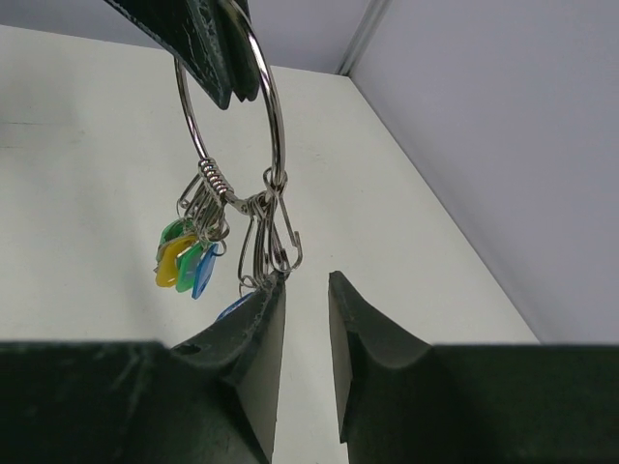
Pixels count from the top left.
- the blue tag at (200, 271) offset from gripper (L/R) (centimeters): left: 5.8
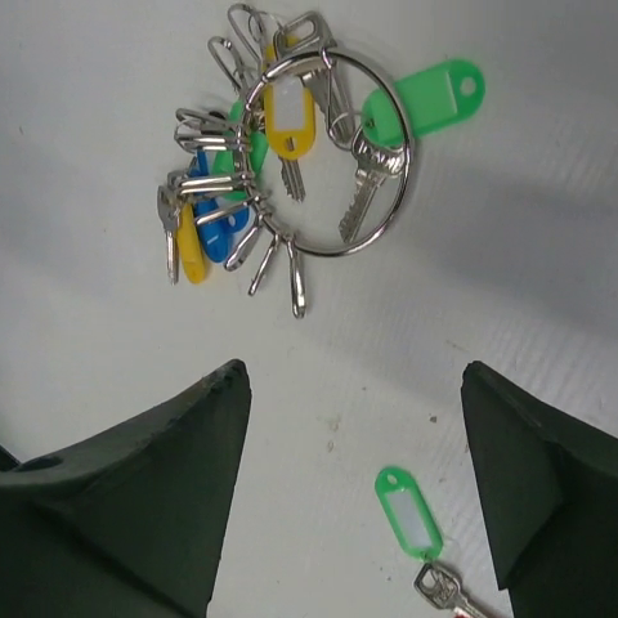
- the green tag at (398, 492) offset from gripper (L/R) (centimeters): right: 1.9
